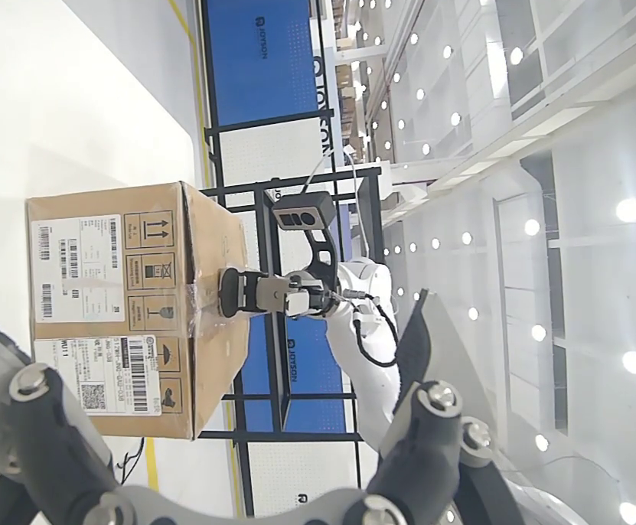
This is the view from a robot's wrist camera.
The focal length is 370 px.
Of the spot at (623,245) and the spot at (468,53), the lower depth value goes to the spot at (623,245).
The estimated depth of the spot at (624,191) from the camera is 3.86 m.
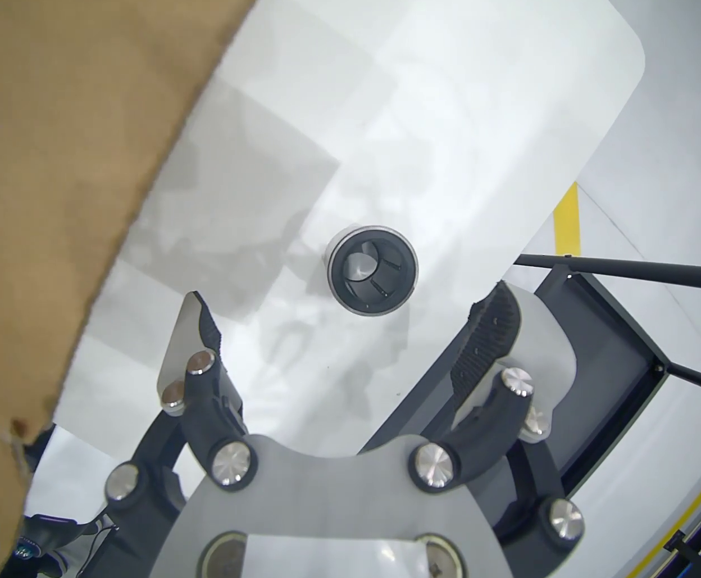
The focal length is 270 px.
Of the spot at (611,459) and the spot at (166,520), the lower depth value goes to the spot at (166,520).
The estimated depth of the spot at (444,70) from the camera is 0.19 m.
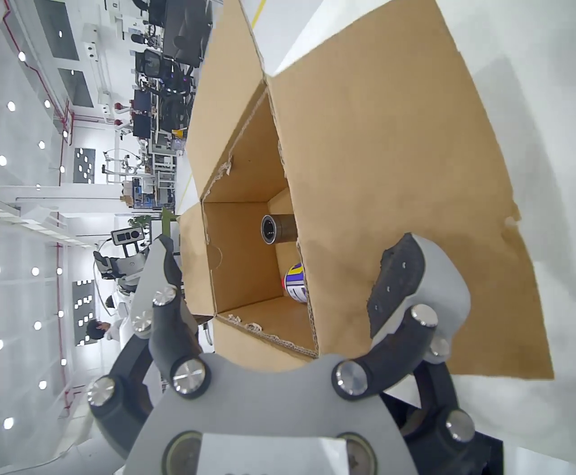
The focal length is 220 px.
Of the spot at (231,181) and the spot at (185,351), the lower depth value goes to the spot at (185,351).
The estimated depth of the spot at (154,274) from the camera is 0.09 m.
